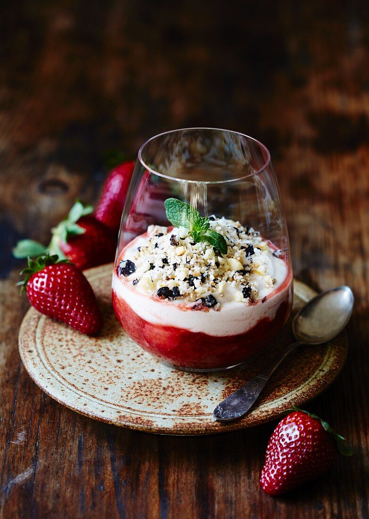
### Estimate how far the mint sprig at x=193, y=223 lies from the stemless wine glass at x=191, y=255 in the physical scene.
The direct distance between the stemless wine glass at x=191, y=255 and the mint sprig at x=193, y=223 works out to 1.8 centimeters.

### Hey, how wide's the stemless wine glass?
From the image, the width of the stemless wine glass is estimated at 8.8 centimeters.

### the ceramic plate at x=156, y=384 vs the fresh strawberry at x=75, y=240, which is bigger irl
Size-wise, of the ceramic plate at x=156, y=384 and the fresh strawberry at x=75, y=240, the bigger one is the ceramic plate.

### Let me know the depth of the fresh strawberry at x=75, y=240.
In this image, the depth of the fresh strawberry at x=75, y=240 is roughly 57.7 centimeters.

